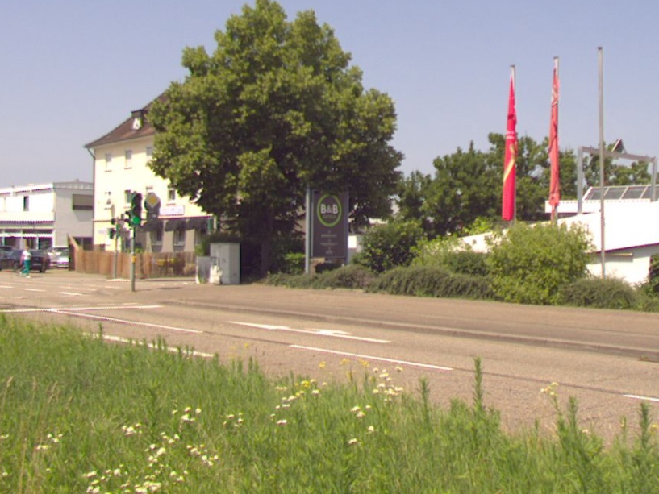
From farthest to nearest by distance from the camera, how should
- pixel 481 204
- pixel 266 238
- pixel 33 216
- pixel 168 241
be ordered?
pixel 33 216
pixel 168 241
pixel 481 204
pixel 266 238

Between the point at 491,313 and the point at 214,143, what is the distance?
47.0ft

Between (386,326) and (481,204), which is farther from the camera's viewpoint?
(481,204)

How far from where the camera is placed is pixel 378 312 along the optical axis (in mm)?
18650

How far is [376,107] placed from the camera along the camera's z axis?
27299 mm

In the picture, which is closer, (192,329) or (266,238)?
(192,329)

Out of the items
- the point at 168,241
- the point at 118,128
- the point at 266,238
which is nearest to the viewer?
the point at 266,238

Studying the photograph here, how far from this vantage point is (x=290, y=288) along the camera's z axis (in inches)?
1084

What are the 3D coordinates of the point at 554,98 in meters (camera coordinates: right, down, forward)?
(6.06, -3.87, 21.14)

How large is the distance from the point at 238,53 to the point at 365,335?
54.0 ft

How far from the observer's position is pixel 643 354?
12.1m

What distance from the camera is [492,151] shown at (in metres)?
52.5

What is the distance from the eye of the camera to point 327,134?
96.3 feet

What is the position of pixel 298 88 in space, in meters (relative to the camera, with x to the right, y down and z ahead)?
(-0.99, -5.18, 26.88)

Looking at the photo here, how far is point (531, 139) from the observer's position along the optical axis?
167ft

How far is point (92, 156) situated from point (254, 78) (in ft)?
132

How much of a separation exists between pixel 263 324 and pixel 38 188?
204 ft

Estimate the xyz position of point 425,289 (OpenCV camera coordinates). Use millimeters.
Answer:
(2757, 1173, 22863)

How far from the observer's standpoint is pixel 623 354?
1237cm

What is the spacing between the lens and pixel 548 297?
63.9ft

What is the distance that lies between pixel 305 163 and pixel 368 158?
88.3 inches

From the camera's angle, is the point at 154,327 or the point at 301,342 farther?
the point at 154,327

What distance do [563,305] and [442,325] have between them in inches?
188
